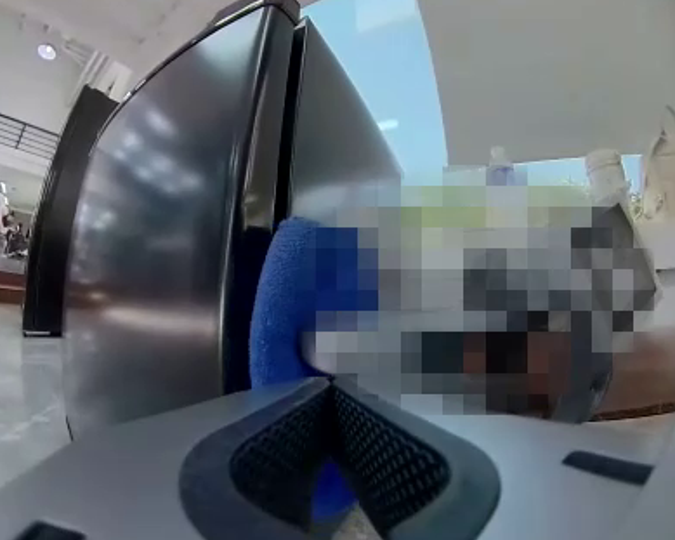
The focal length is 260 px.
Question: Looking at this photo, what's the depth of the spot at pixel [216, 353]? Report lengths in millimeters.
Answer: Looks like 127 millimeters.

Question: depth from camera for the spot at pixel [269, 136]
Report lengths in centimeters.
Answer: The spot at pixel [269, 136] sits about 14.0 centimeters away.

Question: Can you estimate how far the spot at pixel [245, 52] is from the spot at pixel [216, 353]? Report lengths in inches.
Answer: Estimated: 7.4 inches.

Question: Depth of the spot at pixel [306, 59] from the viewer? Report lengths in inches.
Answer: 6.4 inches, roughly.

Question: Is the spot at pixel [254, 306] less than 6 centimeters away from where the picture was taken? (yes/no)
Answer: no

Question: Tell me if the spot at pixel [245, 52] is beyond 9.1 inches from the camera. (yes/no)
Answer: no

